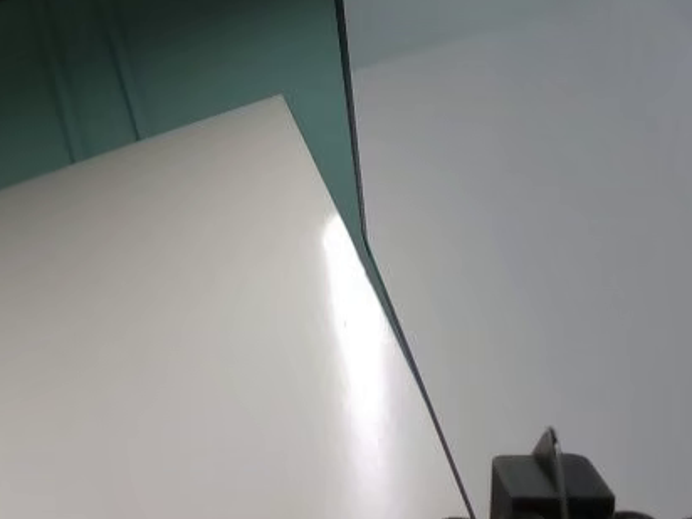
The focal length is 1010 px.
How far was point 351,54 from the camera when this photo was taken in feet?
2.830

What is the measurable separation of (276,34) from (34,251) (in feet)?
2.604

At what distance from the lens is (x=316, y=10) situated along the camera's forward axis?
245.2 centimetres

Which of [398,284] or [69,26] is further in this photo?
[69,26]

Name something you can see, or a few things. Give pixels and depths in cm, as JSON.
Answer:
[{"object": "poster", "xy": [153, 439], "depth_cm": 167.6}]

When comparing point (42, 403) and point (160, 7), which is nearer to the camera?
point (42, 403)

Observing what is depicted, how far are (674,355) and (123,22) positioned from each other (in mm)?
2198

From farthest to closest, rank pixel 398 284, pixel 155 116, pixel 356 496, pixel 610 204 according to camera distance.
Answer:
pixel 155 116 > pixel 356 496 > pixel 398 284 > pixel 610 204

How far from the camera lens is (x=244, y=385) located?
1720 mm

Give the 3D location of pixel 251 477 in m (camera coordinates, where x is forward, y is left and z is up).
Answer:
(1.595, 0.150, -0.347)

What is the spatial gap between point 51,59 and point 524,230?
6.662ft

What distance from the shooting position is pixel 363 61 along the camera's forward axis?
0.844 metres

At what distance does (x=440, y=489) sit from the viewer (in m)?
1.533

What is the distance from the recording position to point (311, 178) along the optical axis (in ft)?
6.718

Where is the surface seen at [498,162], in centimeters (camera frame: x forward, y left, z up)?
(66.7, -9.7, 6.2)

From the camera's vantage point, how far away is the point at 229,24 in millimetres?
2463

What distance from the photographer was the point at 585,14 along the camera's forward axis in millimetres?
516

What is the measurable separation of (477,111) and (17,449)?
1.300 m
